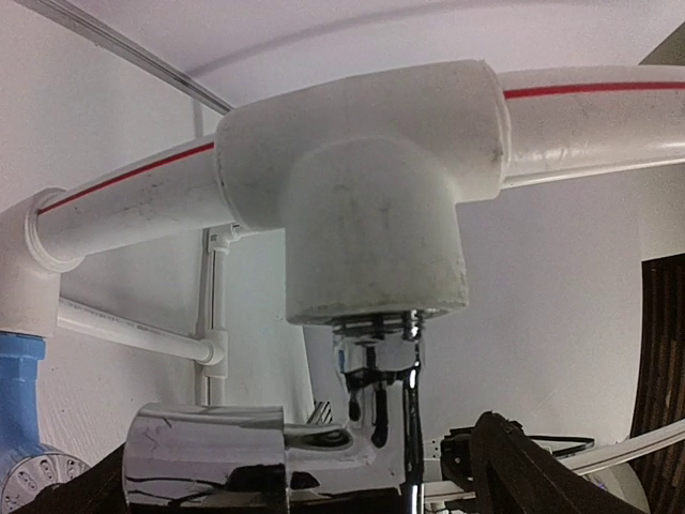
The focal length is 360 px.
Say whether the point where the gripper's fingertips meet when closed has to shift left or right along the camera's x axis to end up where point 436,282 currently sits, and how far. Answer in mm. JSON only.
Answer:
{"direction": "right", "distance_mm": 18}

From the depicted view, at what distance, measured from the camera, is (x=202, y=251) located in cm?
52.8

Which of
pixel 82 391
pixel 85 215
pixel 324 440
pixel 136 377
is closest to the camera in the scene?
pixel 324 440

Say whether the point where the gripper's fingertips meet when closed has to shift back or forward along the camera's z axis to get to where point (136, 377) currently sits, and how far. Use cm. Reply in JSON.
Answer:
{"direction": "forward", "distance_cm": 25.6}

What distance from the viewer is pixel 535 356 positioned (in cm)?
83.7

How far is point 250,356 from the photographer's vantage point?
632 mm

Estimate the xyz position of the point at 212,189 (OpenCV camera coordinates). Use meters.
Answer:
(-0.030, -0.015, 0.086)

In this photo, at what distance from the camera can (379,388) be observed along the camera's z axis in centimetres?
6.5

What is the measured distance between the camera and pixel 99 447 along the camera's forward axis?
0.27 meters

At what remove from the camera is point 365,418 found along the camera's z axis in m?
0.06

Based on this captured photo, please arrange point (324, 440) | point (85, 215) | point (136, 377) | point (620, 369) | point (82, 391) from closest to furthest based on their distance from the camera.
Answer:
point (324, 440)
point (85, 215)
point (82, 391)
point (136, 377)
point (620, 369)

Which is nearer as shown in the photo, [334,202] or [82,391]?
[334,202]

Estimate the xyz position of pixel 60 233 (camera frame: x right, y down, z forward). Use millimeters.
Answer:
(-95, -6, 103)

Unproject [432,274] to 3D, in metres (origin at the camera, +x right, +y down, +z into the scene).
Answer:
(0.018, 0.004, 0.064)

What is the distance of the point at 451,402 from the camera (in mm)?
893

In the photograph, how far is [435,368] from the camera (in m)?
0.90

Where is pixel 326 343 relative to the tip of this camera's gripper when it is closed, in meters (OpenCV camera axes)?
(-0.018, 0.195, 0.856)

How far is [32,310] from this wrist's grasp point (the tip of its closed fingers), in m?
0.12

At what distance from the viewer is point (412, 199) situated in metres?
0.07

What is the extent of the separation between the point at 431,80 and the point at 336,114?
0.072 ft

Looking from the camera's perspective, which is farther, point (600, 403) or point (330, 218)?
point (600, 403)

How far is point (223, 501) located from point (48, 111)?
14.82 inches

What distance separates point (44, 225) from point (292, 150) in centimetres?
10.1

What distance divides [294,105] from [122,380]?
1.219 feet

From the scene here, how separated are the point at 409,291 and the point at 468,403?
980 mm

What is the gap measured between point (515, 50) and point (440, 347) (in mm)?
715
